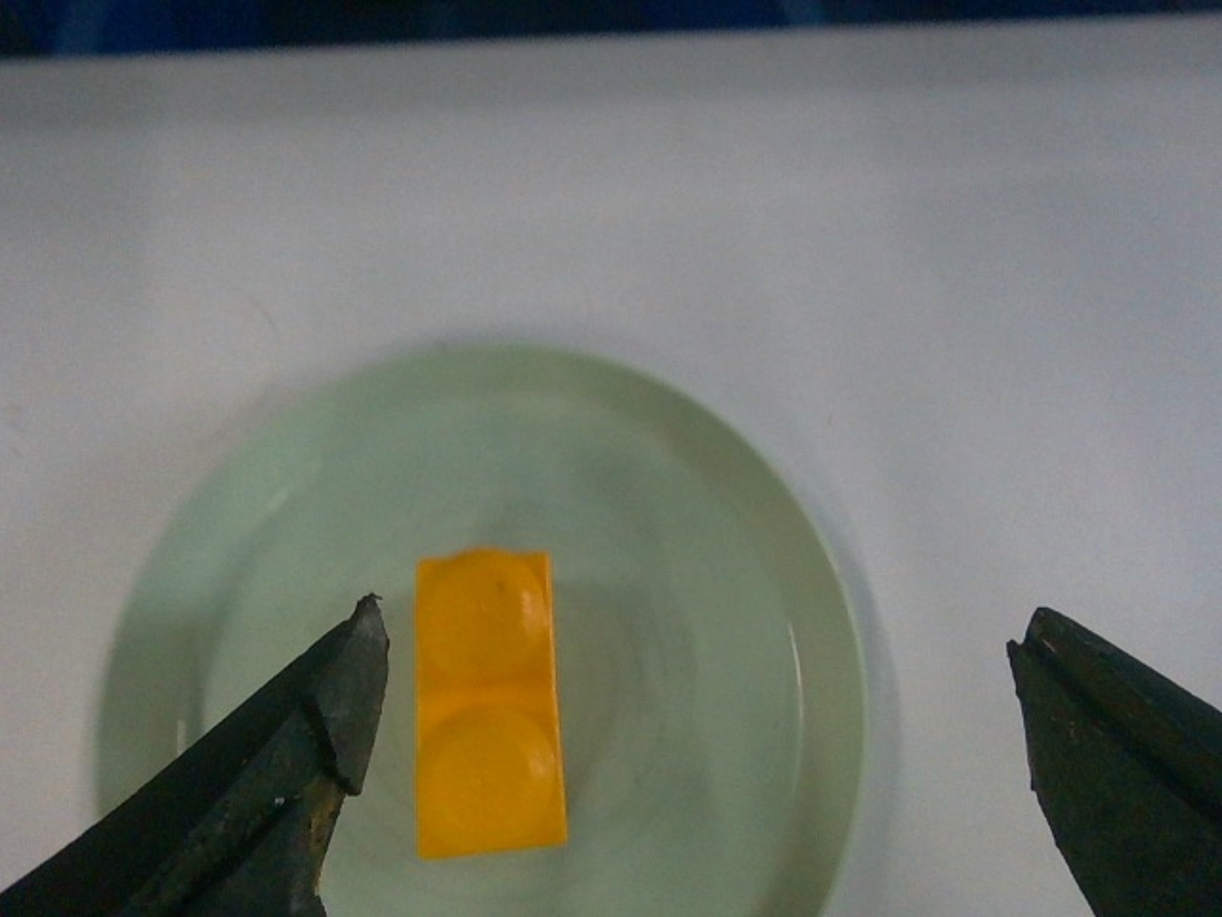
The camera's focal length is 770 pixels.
Operator: Any idea how wide the yellow block at 491,705 is in millimetres? Reply in plain English.
Robot: Around 28 millimetres across.
Operator: What is the longest measurement of the yellow block at 491,705 in millimetres? Reply in plain English.
Robot: around 56 millimetres
Operator: Length of the straight line joining the green plate at 764,633 and the yellow block at 491,705 in millimetres? Reply in plain English.
Robot: approx 84 millimetres
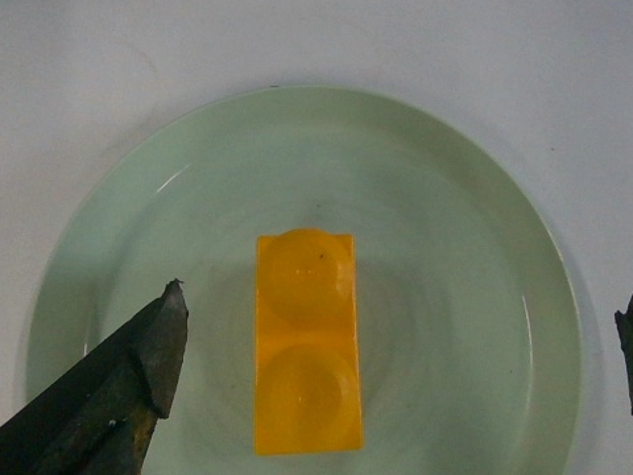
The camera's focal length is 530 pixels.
Operator: Length of the straight line joining the yellow block at 305,346 and the pale green plate at 474,213 in millimetres? Reply in plain English.
Robot: approx 91 millimetres
